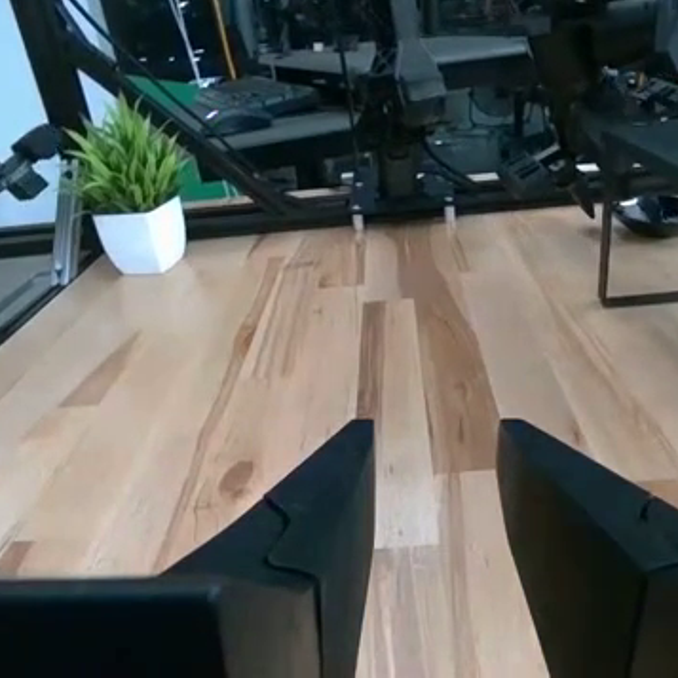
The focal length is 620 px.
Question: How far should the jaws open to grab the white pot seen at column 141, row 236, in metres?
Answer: 0.081 m

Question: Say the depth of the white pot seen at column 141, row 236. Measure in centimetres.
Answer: 61.8 cm

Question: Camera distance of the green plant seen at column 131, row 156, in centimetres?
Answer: 58.3 cm

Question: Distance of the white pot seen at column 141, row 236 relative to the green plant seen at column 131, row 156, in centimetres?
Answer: 7.8 cm

